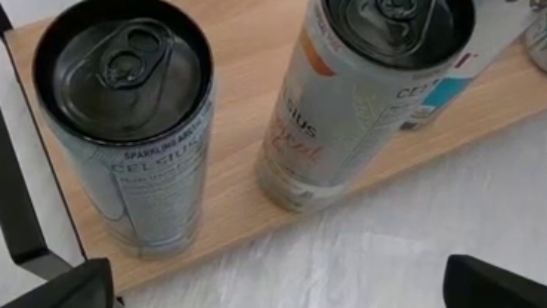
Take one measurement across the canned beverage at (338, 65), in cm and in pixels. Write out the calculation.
True size ~ 5.2 cm
Edges: (298, 37), (407, 115)
Size in the image = sqrt((407 - 298)**2 + (115 - 37)**2) = 134 px
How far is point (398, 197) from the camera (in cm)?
36.0
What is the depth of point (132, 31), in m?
0.150
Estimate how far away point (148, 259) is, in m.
0.283
